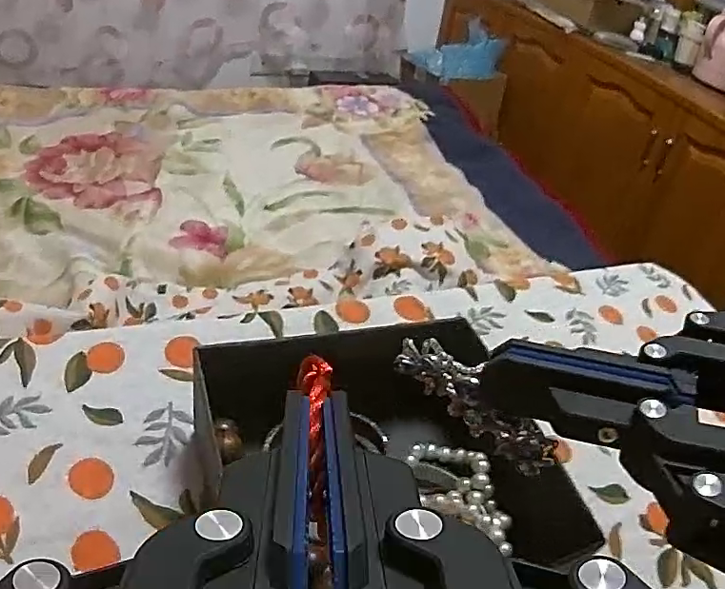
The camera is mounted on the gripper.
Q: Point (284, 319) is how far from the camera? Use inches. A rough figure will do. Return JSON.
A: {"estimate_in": 13}
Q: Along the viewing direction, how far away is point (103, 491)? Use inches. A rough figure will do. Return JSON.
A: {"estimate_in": 9}
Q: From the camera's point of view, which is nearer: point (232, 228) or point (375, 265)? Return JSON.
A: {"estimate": "point (375, 265)"}
